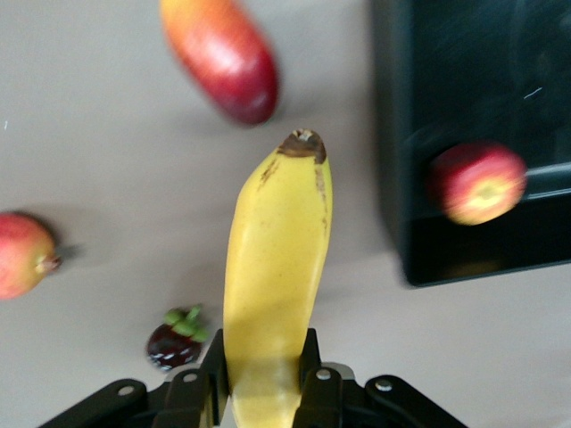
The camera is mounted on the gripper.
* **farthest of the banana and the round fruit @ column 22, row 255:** The round fruit.
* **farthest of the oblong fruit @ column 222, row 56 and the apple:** The apple.
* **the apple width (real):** 7 cm.
